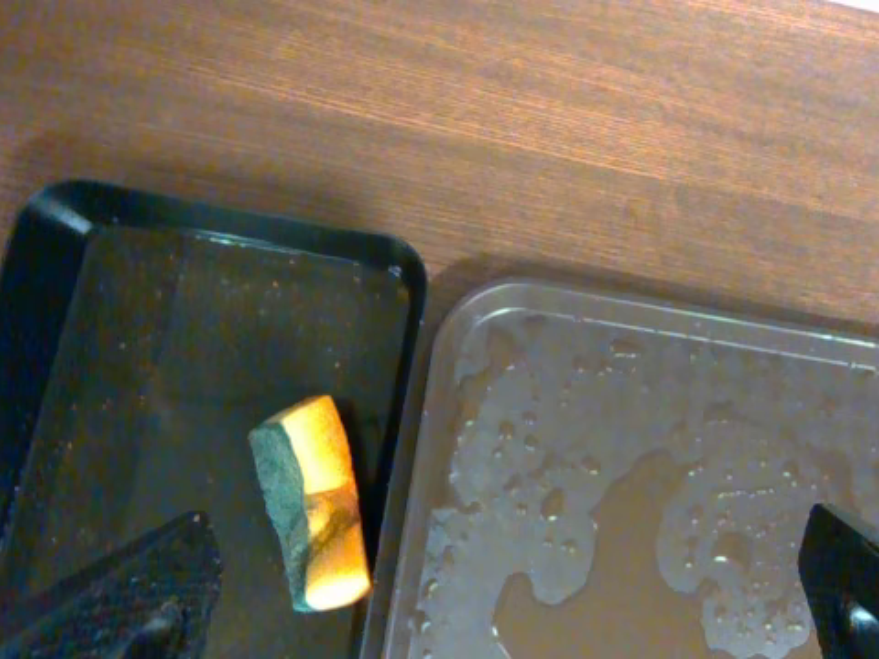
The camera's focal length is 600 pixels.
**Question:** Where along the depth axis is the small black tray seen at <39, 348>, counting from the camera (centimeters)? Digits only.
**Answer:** 28

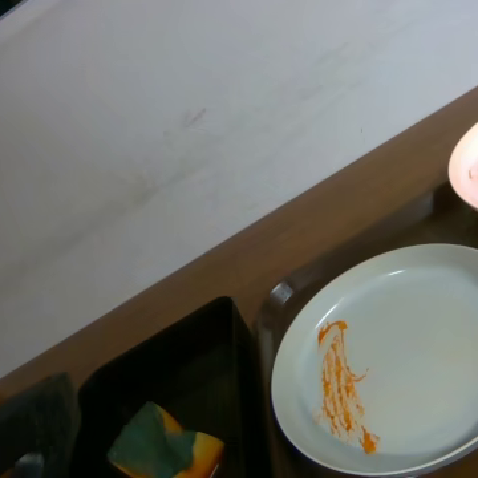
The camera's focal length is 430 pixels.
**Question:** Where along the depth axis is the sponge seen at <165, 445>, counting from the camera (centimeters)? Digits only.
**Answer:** 32

